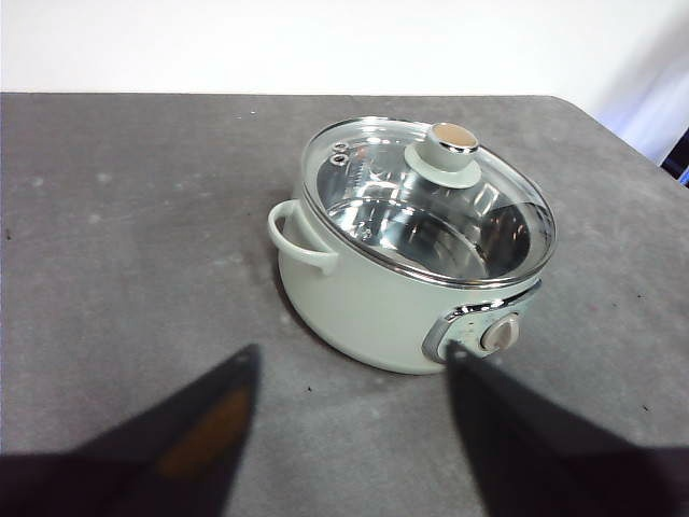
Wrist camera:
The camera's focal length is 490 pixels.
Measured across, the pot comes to 21.1 centimeters.
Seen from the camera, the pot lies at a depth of 53.9 centimeters.
